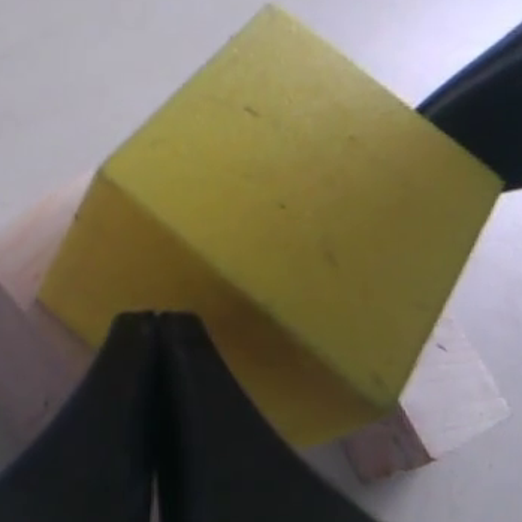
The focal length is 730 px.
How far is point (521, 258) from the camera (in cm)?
33.3
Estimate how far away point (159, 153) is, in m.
0.123
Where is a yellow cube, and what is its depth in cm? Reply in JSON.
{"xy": [286, 205], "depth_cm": 12.4}
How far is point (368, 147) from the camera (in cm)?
13.4
